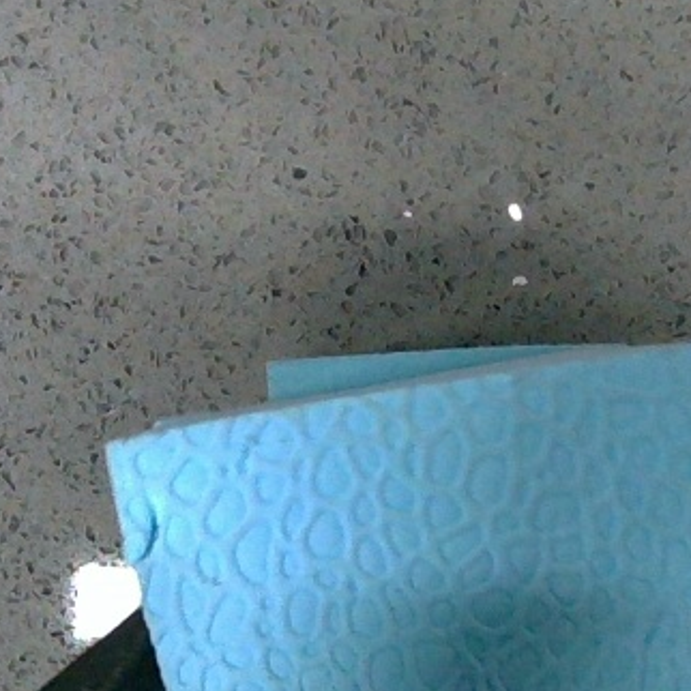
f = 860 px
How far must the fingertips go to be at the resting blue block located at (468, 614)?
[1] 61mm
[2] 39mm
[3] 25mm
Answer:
[3]
